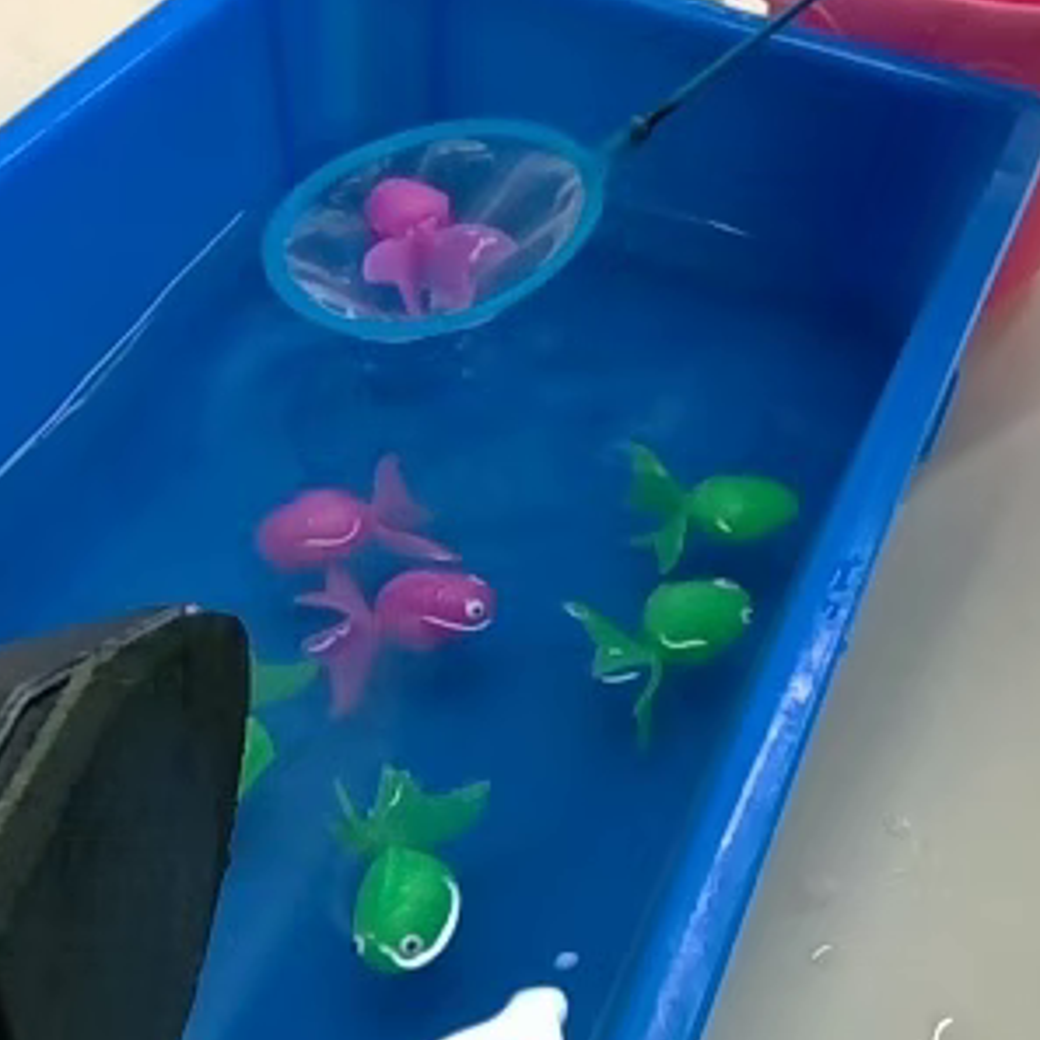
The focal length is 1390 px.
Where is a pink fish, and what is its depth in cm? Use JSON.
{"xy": [425, 607], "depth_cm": 27.7}
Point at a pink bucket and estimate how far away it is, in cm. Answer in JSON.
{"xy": [1017, 26], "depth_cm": 30.3}
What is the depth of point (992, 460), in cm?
34.5
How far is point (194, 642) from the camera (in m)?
0.086
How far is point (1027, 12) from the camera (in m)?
0.302
